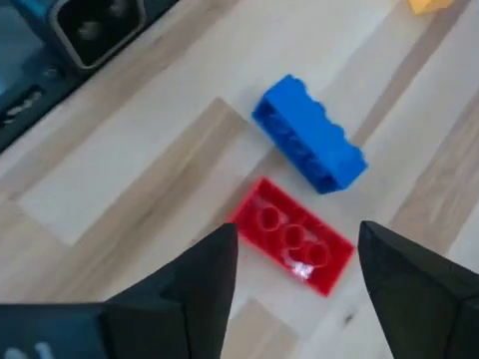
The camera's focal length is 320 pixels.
Could you tell me the width of the red block seen at (292,237) (millimeters)? Roughly is fine. Tell me briefly.
Answer:
It measures about 30 mm.
Give the 3D distance separating the red block seen at (292,237) and the blue block seen at (308,134). I need it in millimeters. Roughly is fine. Tell me briefly.
Answer:
That's roughly 54 mm.
What is the longest dimension of the red block seen at (292,237) (millimeters)? Roughly is fine. Tell me briefly.
Answer:
Roughly 64 mm at its longest.
